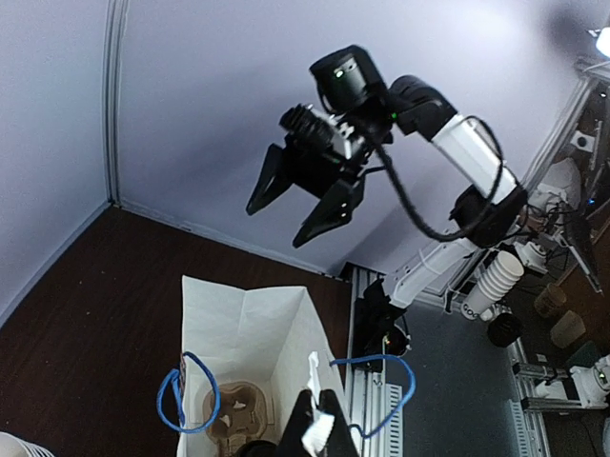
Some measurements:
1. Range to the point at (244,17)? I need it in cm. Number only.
52.8
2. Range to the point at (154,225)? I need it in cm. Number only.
77.5
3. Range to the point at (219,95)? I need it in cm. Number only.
63.4
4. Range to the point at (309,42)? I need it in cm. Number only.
55.0
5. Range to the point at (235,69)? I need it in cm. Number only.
59.8
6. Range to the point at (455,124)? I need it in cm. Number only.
35.6
